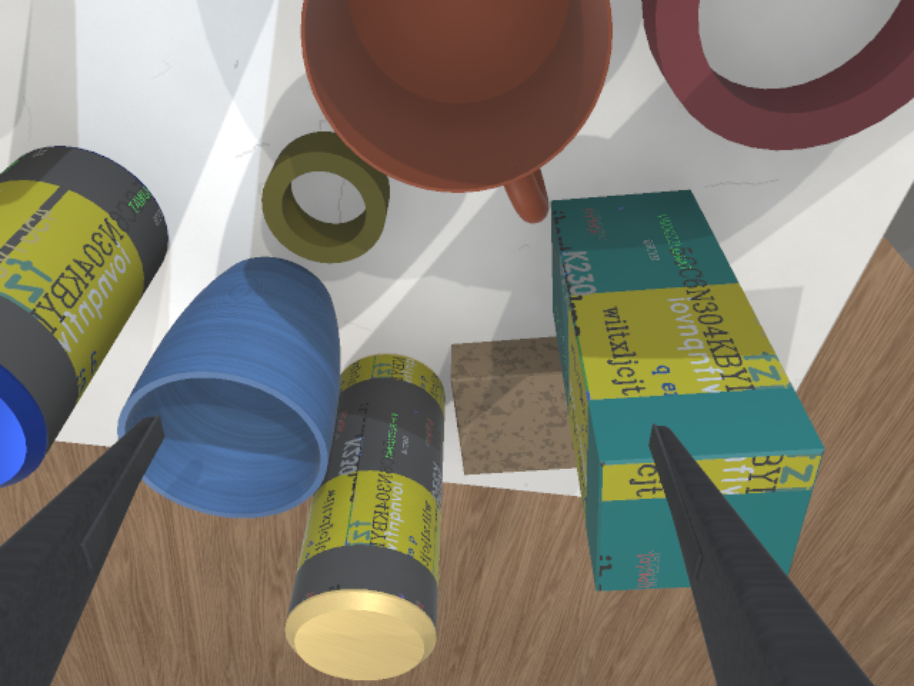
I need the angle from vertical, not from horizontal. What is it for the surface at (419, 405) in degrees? 0
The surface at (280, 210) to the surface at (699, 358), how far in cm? 16
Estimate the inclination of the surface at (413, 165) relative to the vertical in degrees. 1
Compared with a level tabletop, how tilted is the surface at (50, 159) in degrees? 90
